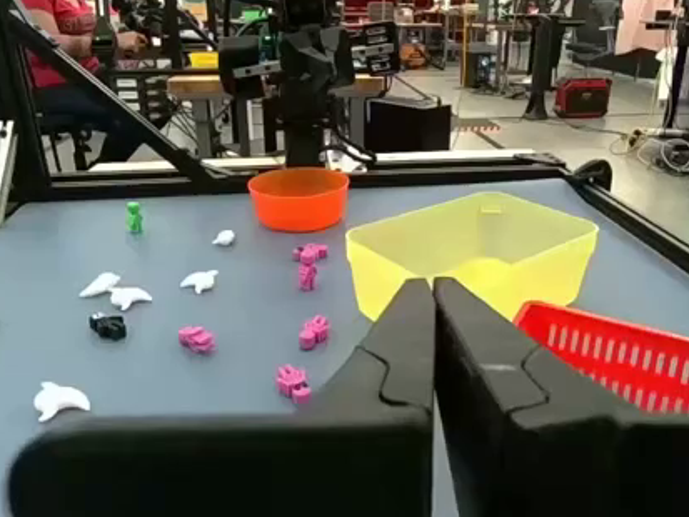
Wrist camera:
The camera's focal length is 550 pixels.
### Turning the picture 90 degrees anticlockwise into portrait, which half would hold the white curved trinket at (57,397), the bottom or top?
bottom

### Suppose two grippers wait at opposite side edges of the image. Which one, right or left, has the longer reach to the white curved trinket?
right

